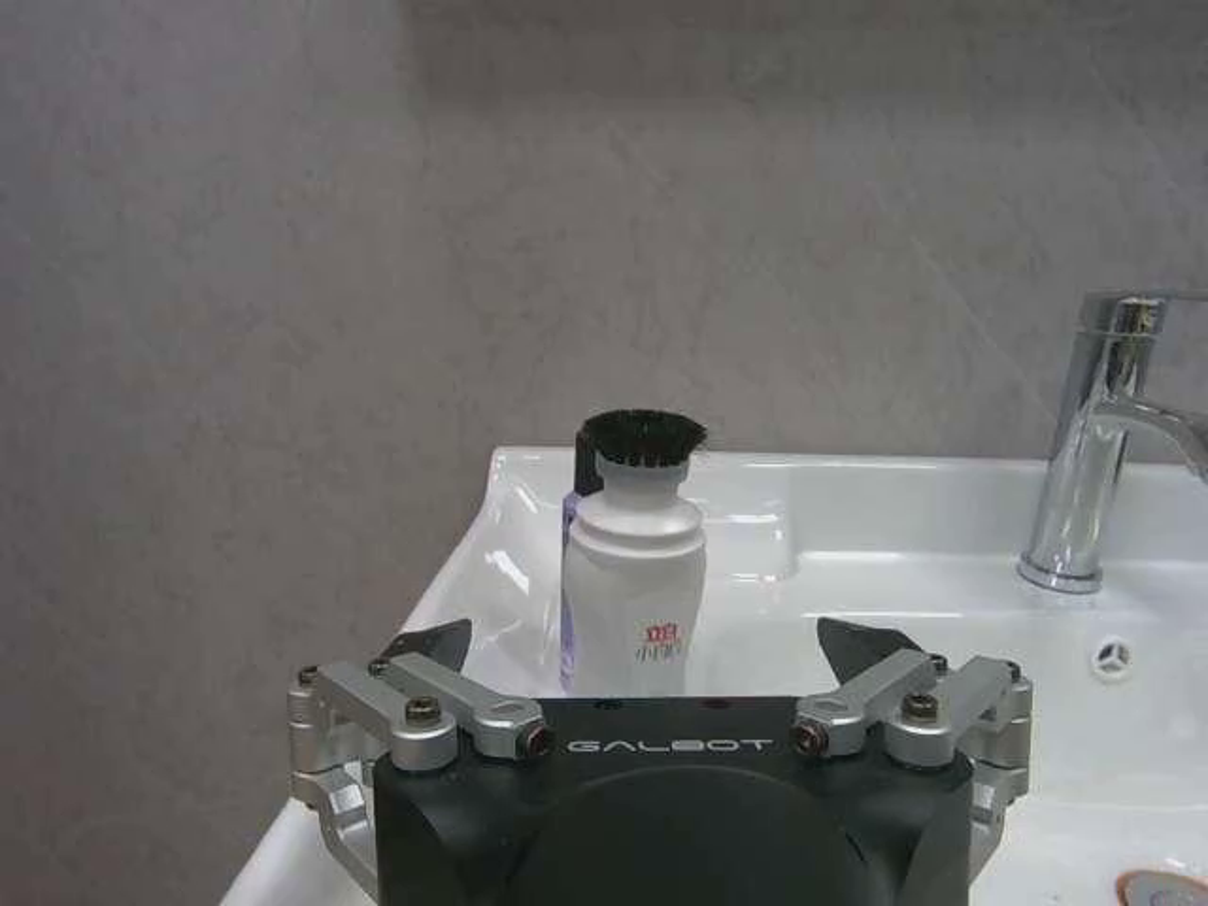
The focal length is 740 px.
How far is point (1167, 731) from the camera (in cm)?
44.5
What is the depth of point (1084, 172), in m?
0.505
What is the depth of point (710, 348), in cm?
53.5
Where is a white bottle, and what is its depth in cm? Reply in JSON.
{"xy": [637, 584], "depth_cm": 20.8}
